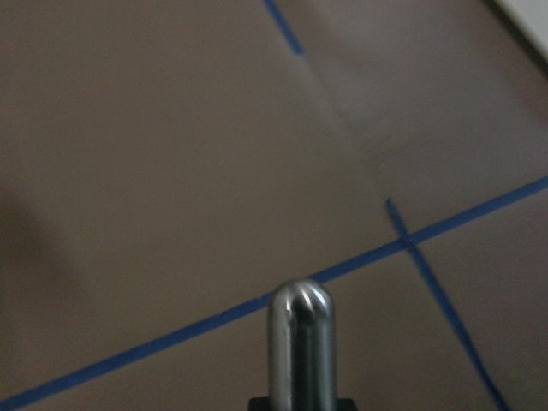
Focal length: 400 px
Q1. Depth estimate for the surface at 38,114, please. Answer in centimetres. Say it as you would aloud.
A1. Thirty-five centimetres.

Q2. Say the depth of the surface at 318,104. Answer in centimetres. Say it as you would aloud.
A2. Thirty-six centimetres.

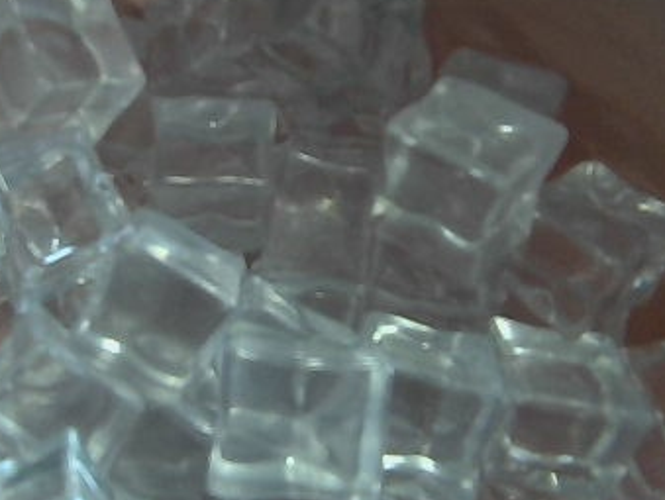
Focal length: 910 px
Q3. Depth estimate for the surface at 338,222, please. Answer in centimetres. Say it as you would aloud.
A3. Sixteen centimetres.

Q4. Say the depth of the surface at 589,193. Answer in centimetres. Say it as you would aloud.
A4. Seventeen centimetres.

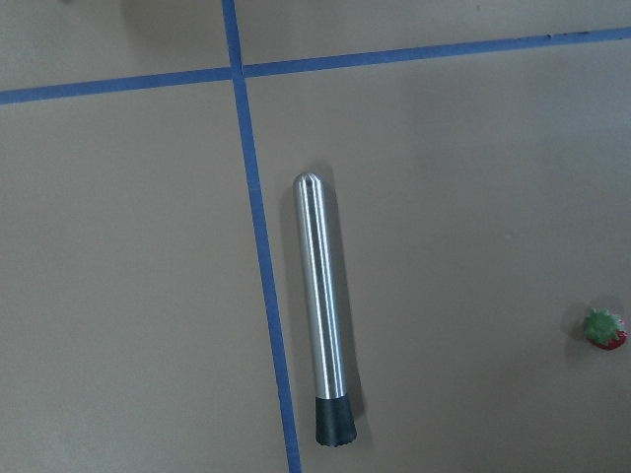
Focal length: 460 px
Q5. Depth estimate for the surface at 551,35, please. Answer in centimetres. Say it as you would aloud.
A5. Thirty-nine centimetres.

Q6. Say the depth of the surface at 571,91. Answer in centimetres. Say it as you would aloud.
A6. Thirty-nine centimetres.

